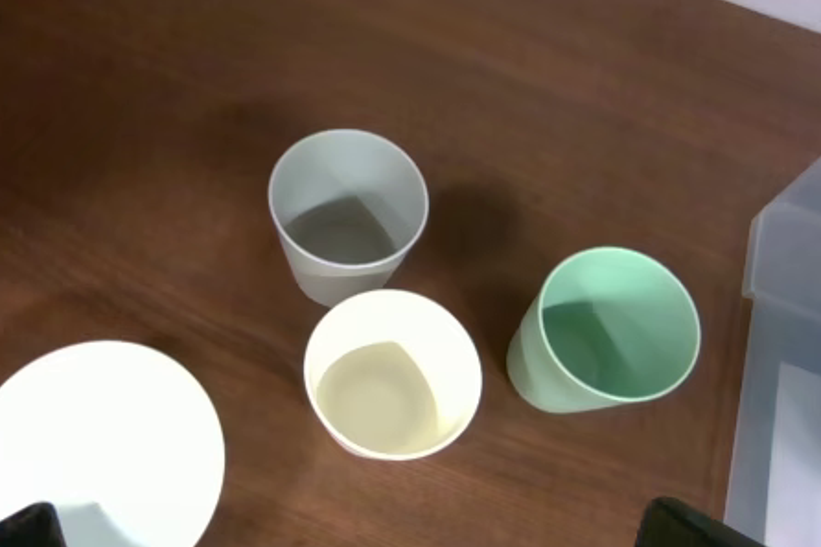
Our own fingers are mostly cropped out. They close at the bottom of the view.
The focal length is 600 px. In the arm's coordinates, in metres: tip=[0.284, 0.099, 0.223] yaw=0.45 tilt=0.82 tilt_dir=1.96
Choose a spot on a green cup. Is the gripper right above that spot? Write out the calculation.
Green cup: pixel (604, 349)
Spot straight below the gripper: (324, 544)
Offset right in the image ≈ 0.159 m
Offset up in the image ≈ 0.108 m
Image right, in the arm's axes = (cos(yaw), sin(yaw)) = (cos(0.45), sin(0.45)) = (0.900, 0.435)
Image up, in the arm's axes = (-sin(yaw), cos(yaw)) = (-0.435, 0.900)
Move = offset right * image right + offset up * image up = 0.159 * (0.900, 0.435) + 0.108 * (-0.435, 0.900) = (0.096, 0.166) m
Target = tip + move = (0.284, 0.099) + (0.096, 0.166) = (0.380, 0.265) m
Distance to move = sqrt(0.096^2 + 0.166^2) = 0.192 m
Lined up (within 0.02 m)? 0.192 >= 0.02, so no
